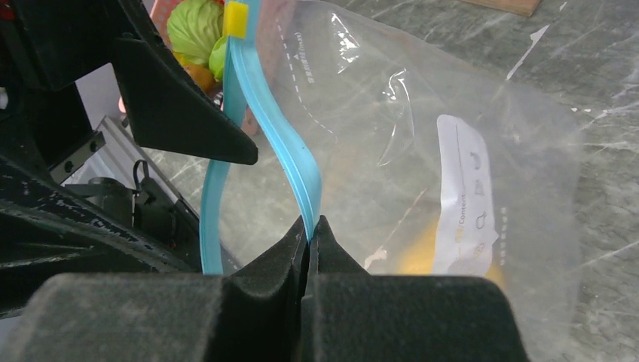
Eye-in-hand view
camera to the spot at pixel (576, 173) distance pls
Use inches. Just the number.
11.9
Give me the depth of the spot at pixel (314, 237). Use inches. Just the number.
4.4
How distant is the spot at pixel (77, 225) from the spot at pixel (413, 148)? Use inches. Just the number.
12.8
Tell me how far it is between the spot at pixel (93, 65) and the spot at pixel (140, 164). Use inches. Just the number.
17.4
